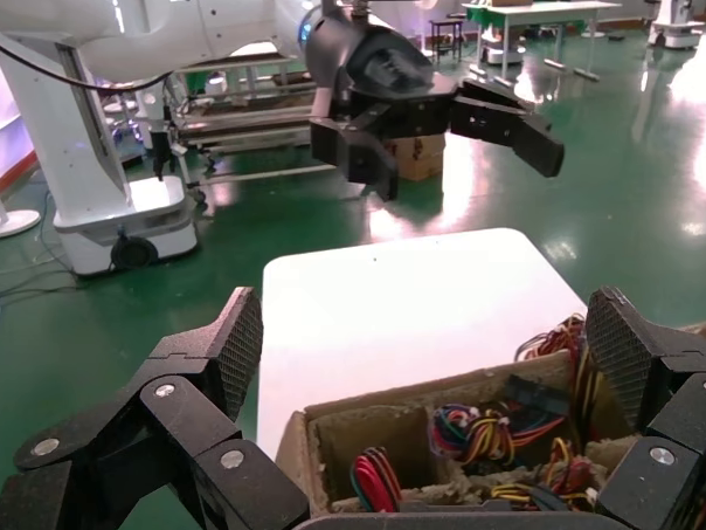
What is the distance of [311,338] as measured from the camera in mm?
829

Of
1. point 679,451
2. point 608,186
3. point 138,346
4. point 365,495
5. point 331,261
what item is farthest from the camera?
point 608,186

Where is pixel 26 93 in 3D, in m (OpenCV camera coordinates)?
(-1.089, -0.575, 1.784)

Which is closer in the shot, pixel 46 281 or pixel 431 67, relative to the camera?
pixel 431 67

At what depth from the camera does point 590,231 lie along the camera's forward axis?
225.6 cm

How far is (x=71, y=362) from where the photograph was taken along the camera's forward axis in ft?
5.887

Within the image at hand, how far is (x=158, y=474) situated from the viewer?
0.330 ft

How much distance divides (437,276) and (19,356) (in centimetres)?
162.6

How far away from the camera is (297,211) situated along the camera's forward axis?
269.4cm

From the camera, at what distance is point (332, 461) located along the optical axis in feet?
1.292

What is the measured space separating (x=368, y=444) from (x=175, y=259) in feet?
6.916

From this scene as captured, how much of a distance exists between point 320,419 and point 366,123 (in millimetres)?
221

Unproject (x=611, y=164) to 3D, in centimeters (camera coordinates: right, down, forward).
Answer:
(149.4, -58.1, 284.1)

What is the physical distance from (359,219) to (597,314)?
2445mm

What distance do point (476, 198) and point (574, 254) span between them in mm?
699

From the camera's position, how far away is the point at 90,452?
0.091 metres

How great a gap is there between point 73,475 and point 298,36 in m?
0.446

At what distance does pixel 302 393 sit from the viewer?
2.374 feet

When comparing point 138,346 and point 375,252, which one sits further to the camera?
point 138,346

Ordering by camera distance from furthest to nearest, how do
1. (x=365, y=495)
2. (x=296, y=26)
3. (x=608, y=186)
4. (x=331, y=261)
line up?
(x=608, y=186), (x=331, y=261), (x=296, y=26), (x=365, y=495)

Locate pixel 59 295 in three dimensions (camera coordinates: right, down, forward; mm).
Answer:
(-1196, 125, 2158)

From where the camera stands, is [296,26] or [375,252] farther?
[375,252]

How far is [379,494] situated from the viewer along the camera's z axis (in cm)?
30.0
